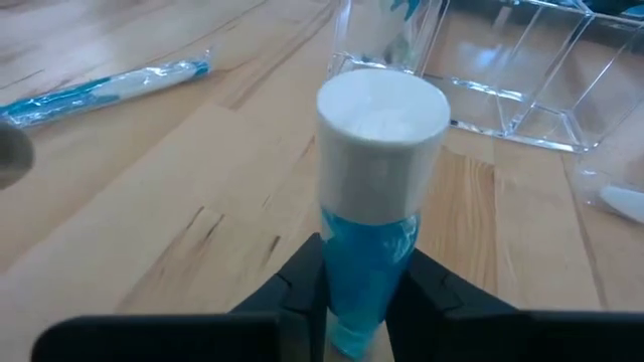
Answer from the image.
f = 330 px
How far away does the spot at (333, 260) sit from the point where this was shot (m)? approximately 0.074 meters
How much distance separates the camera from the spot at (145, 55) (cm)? approximately 22.5 centimeters
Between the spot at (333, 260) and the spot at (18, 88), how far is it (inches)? approximately 8.6 inches
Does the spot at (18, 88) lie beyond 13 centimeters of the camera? yes
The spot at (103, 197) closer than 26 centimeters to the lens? yes
